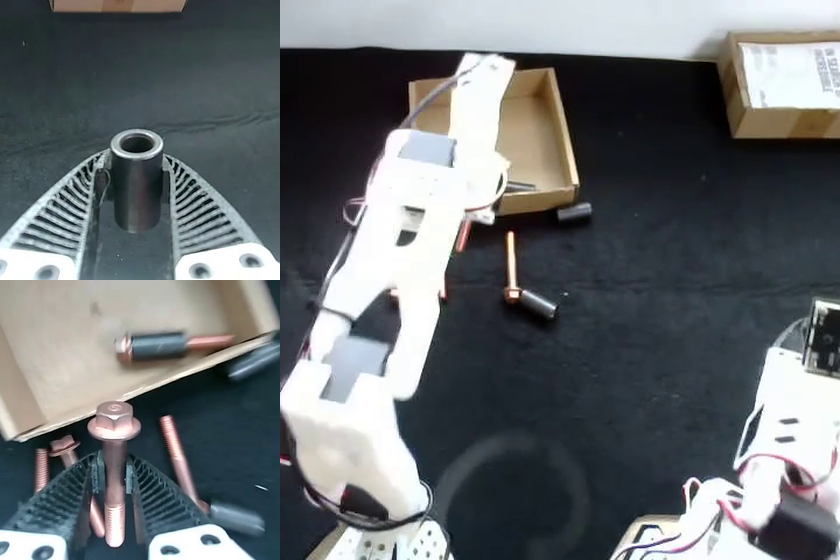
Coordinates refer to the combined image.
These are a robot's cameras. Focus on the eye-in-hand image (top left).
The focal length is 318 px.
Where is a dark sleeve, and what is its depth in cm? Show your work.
Location: (135, 188)
Endpoints: (137, 129), (137, 232)
Apparent size = 232 - 129 = 103 px
Physical size ≈ 4.3 cm
Distance = focal length · physical size / apparent size = 318 · 4.3 / 103 = 13.3 cm
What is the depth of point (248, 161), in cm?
34.1
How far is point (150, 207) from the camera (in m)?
0.13
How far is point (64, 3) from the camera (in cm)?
38.9
